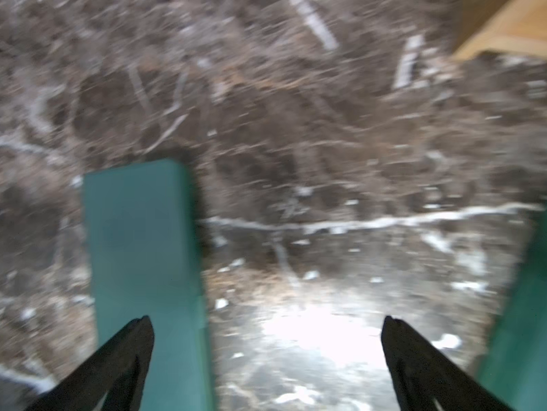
In gripper coordinates, the offset from the fingertips to the green case at pixel column 138, row 197 is 9cm left, 2cm up and 7cm forward.
